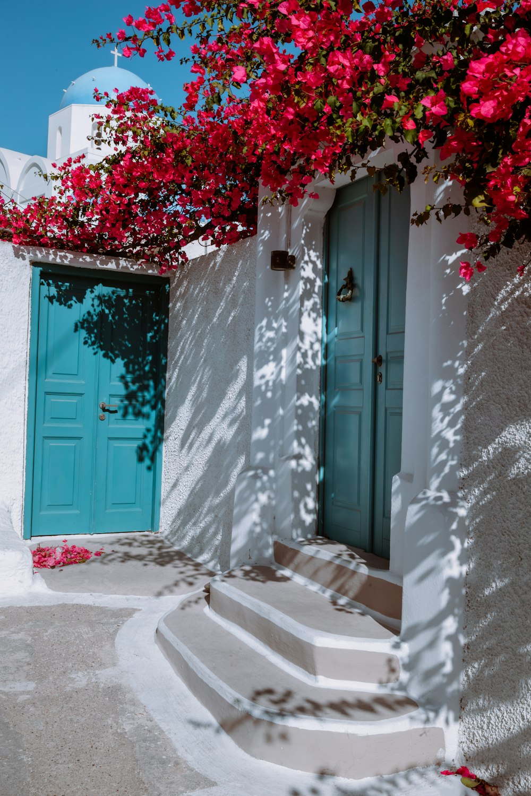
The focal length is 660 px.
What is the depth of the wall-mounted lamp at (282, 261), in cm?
432.4
